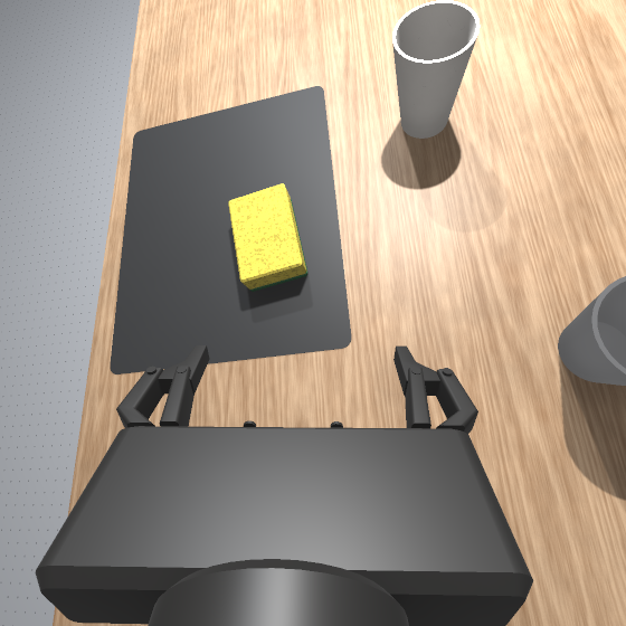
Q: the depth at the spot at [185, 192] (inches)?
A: 16.7 inches
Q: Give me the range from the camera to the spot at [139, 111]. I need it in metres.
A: 0.485 metres
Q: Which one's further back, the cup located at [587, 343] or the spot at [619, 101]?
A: the spot at [619, 101]
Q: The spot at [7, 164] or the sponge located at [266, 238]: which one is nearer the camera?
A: the sponge located at [266, 238]
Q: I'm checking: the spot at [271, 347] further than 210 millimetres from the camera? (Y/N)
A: Y
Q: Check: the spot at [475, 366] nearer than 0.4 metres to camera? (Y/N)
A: Y
